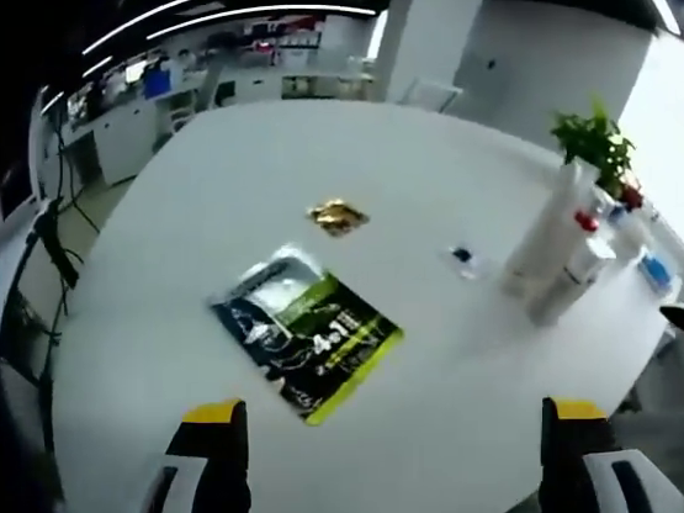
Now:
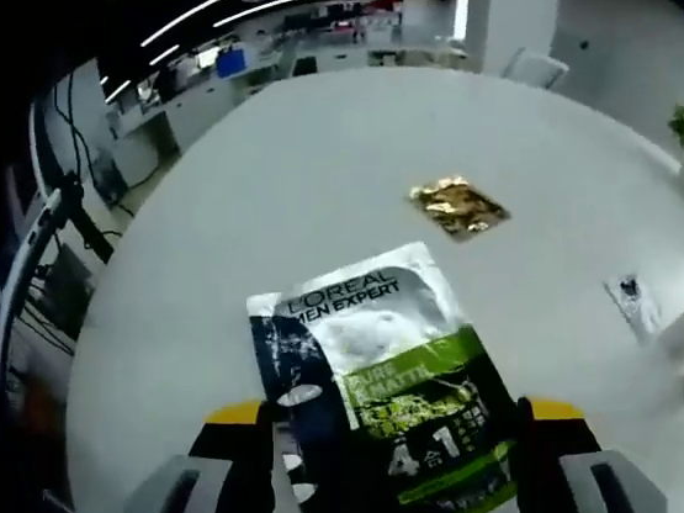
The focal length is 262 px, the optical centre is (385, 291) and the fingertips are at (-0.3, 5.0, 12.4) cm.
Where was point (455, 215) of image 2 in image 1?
[333, 223]
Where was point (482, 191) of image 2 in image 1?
[353, 207]
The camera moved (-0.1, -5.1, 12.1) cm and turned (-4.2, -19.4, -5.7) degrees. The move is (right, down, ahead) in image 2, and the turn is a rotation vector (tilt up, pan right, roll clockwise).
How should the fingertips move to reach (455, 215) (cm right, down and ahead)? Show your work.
Match in image 1: (333, 223)
Lens distortion: too large to triangulate
Estimated depth ~ 19.4 cm
Right of the camera ~ 5.5 cm
Down from the camera ~ -6.0 cm
From the fingertips = (right, down, depth) - fingertips = (5.5, -6.0, 19.4) - (-0.3, 5.0, 12.4) = (5.8, -11.0, 7.0) cm
Is that point where the fingertips would close? no
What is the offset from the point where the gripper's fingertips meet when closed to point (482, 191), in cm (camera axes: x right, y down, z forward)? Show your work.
Match in image 1: (353, 207)
Lens distortion: too large to triangulate
Estimated depth ~ 21.2 cm
Right of the camera ~ 8.7 cm
Down from the camera ~ -9.0 cm
From the fingertips = (right, down, depth) - fingertips = (8.7, -9.0, 21.2) - (-0.3, 5.0, 12.4) = (9.0, -14.0, 8.8) cm
Is that point where the fingertips would close? no
